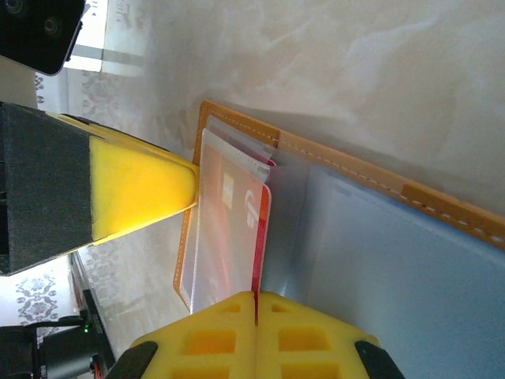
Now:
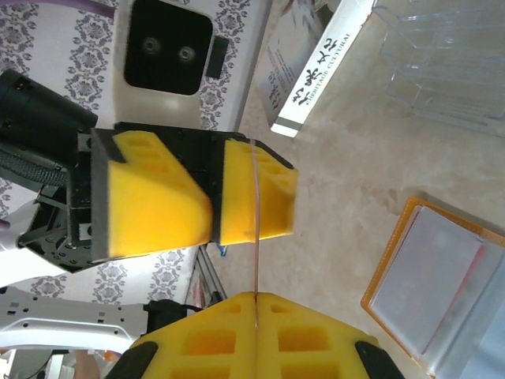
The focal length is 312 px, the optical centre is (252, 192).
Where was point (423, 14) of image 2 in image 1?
out of view
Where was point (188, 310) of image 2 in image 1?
[40, 329]
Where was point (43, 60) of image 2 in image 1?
out of view
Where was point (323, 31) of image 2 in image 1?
out of view
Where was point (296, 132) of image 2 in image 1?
[100, 63]
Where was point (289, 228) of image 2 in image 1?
moved
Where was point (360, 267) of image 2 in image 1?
[173, 238]
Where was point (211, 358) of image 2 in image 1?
on the gripper
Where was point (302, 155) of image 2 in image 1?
[110, 93]
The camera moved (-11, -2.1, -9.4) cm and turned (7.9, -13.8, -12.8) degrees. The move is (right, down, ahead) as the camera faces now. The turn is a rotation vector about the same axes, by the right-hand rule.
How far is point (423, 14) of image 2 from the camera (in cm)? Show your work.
Match in image 1: out of view, so can't triangulate
Depth ≈ 27.3 cm
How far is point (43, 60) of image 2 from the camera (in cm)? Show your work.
Match in image 1: out of view, so can't triangulate
Depth ≈ 61.9 cm
